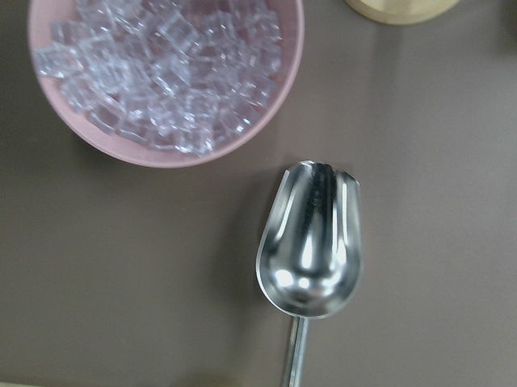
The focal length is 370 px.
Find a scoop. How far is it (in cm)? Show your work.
Location: (309, 249)
Endpoints: (257, 261), (355, 289)
Size in pixels = √((355 - 257)² + (289 - 261)²) = 102 px
True size ≈ 10.2 cm
Depth = focal length × true size / size in pixels = 370 × 10.2 / 102 = 37.0 cm
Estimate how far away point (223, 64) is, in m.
0.33
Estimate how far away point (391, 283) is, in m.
0.40
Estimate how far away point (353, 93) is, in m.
0.38
